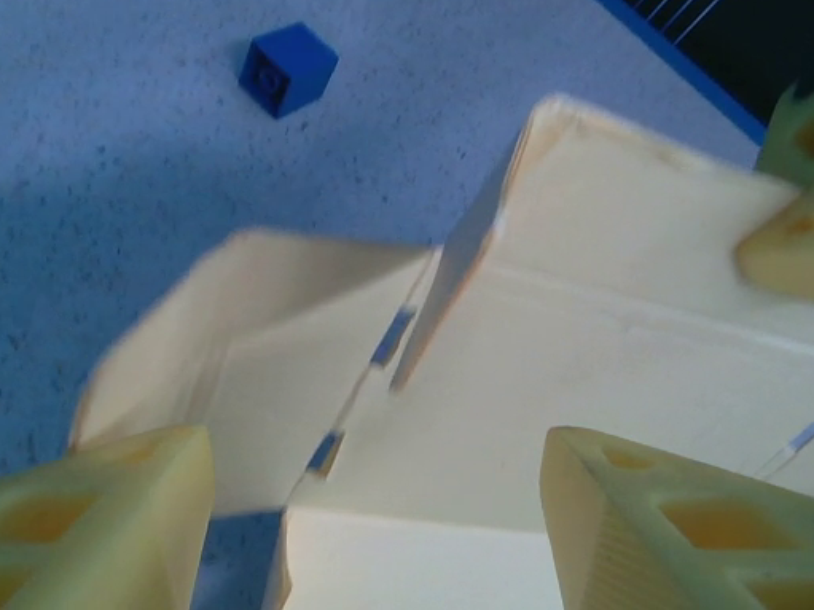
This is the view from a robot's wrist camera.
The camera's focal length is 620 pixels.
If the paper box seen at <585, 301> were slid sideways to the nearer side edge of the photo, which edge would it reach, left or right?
right
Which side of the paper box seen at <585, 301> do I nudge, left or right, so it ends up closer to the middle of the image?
right
